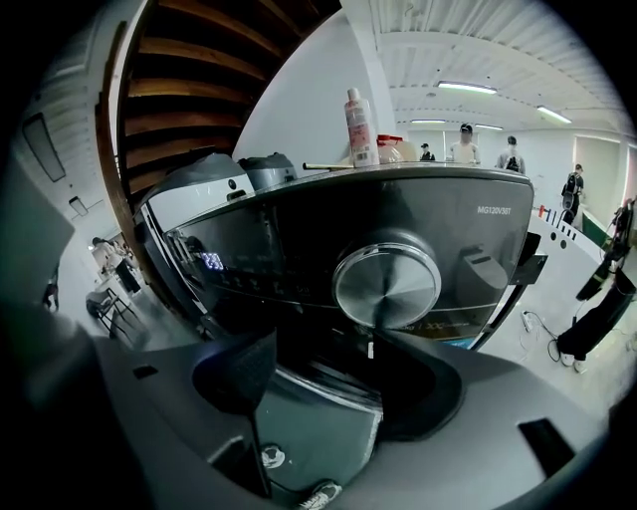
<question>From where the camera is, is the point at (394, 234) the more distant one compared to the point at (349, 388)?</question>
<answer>No.</answer>
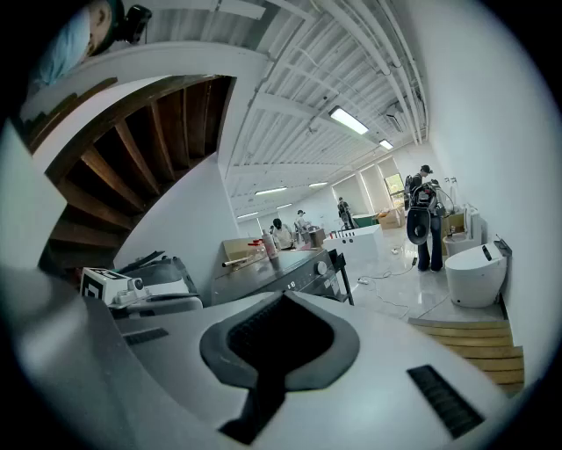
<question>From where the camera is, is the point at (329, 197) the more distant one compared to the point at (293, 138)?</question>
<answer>Yes.</answer>
